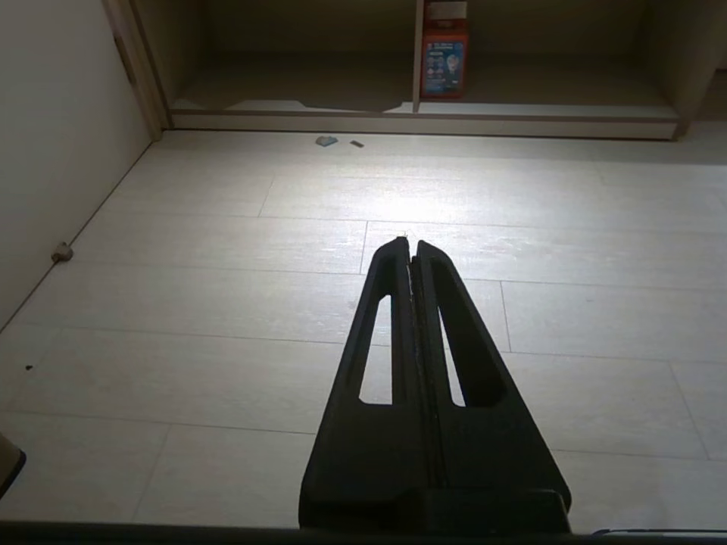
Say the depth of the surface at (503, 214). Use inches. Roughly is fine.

Approx. 49in

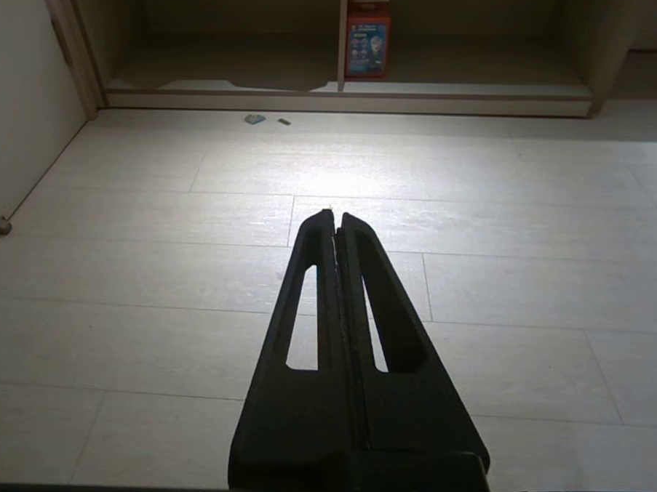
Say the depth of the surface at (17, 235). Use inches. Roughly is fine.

Approx. 44in

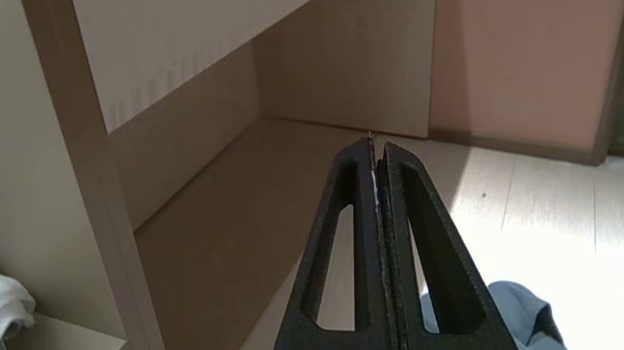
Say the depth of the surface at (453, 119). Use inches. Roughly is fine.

Approx. 62in

